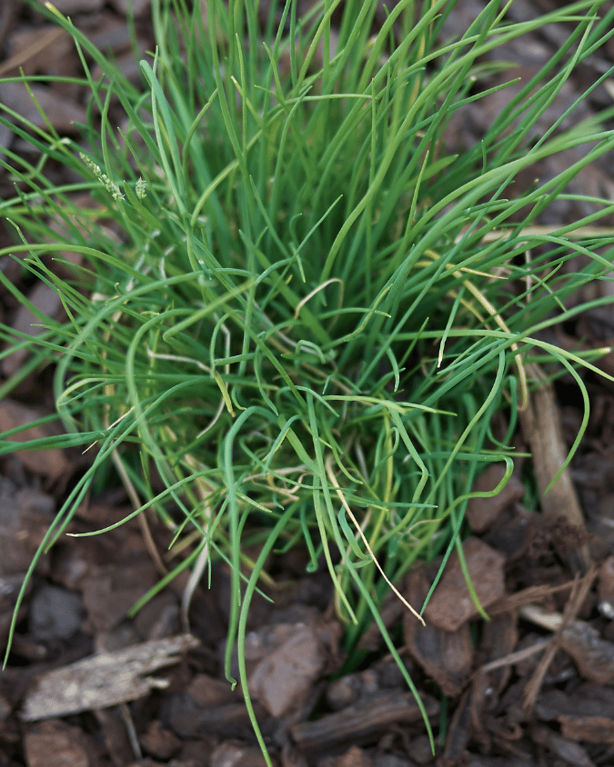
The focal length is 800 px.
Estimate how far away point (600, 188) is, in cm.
38.0
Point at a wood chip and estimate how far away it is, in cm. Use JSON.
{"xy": [104, 680], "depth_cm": 30.0}
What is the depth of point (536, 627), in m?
0.301
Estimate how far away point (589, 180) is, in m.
0.378
